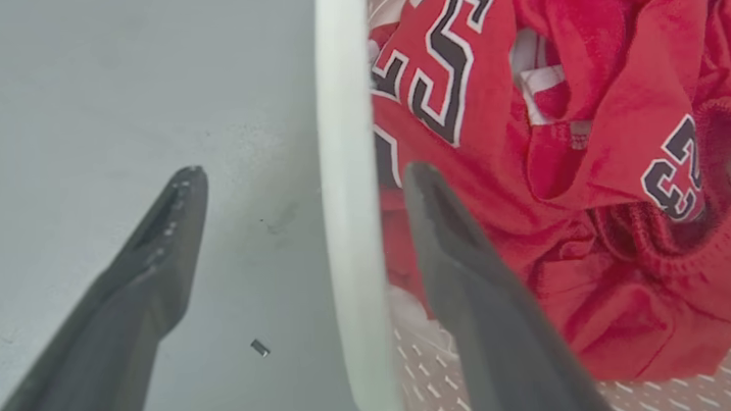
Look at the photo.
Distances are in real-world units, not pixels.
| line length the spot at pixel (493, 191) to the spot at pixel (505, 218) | 1.4 centimetres |
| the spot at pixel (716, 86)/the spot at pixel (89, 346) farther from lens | the spot at pixel (716, 86) |
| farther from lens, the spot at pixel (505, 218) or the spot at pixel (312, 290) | the spot at pixel (312, 290) |
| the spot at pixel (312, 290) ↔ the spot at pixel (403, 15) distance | 15.2 centimetres |
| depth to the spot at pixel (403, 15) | 22.5 centimetres |
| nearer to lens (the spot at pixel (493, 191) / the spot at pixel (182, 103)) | the spot at pixel (493, 191) |
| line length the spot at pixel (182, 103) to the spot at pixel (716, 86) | 26.7 centimetres |
